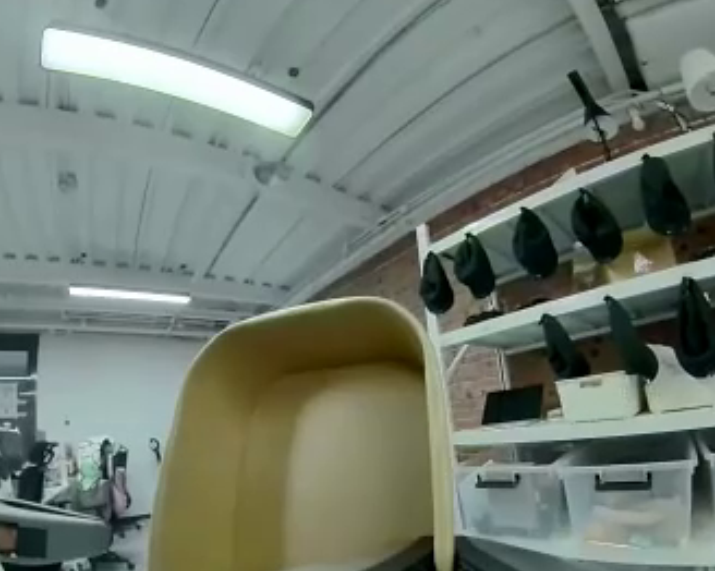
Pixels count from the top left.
Pick the farther one: pixel column 365, row 219 or the container @ column 306, row 487. Reply in plain English.
That would be pixel column 365, row 219.
Estimate the distance between the camera and pixel column 661, row 138. Reply in plain English.
Around 4.0 ft.
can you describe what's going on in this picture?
it's an indoor workspace with a white ceiling, seen from a low, tilted angle, with a yellowish tub standing up close to the camera. on the right there are white shelves against a brick wall, holding bins and boxes with dark cloth-like things hanging off the edges. on the left, farther back, there's a white wall with some cluttered stuff and what looks like a chair.
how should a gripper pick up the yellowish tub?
pinch it by the rim
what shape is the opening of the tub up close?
it looks like a rectangle with rounded corners.
